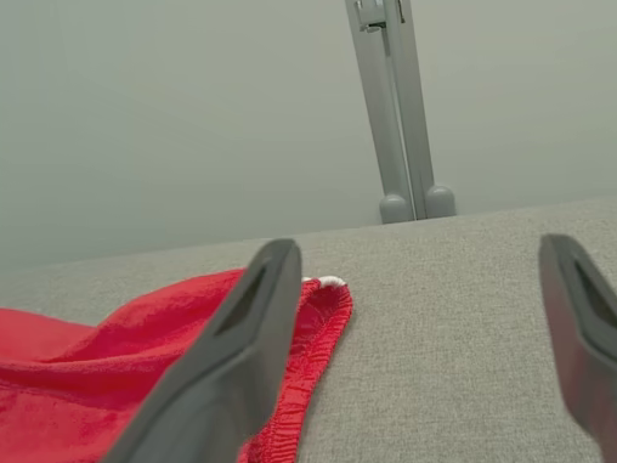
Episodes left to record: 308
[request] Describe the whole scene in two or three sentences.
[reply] A piece of red fabric with a ribbed edge lies crumpled on a grey, speckled surface, partly behind the left gripper finger. A second gripper finger shows at the right edge. Behind the surface, grey metal posts stand in front of a plain, pale wall.
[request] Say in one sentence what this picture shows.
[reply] The picture shows a gripper's view of a red piece of fabric lying on a grey surface, with metal posts and a pale wall behind it.
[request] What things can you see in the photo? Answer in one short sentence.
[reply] A red cloth, two gripper fingers, a grey textured surface, a metal stand and a plain pale wall.
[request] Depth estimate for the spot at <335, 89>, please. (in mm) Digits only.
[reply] 765
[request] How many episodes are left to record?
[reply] 308 episodes
